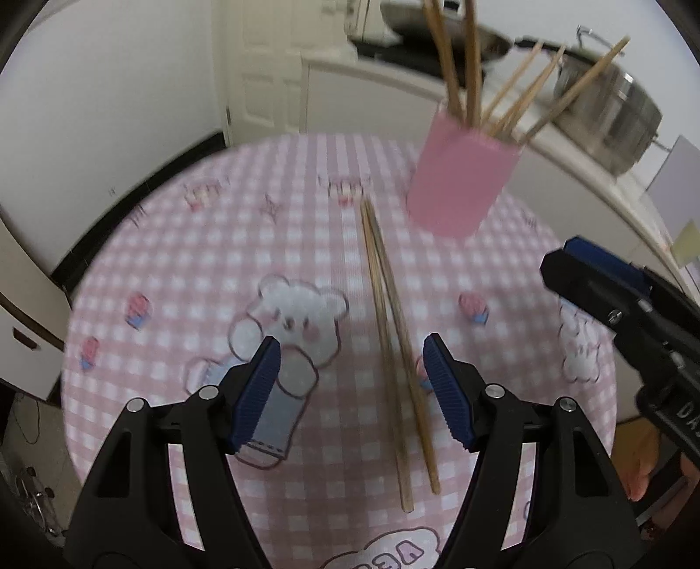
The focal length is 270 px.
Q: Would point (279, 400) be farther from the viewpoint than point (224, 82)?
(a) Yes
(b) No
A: b
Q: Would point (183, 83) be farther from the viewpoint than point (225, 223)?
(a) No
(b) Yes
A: b
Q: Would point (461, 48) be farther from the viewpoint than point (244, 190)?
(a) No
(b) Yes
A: b
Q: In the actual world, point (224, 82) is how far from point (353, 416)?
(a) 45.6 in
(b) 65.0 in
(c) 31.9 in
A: b
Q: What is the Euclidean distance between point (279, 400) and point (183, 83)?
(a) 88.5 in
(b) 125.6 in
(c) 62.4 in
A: c
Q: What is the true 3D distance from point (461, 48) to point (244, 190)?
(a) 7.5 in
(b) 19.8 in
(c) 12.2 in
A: b
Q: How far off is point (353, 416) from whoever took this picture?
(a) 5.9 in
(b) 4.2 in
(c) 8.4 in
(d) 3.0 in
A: a
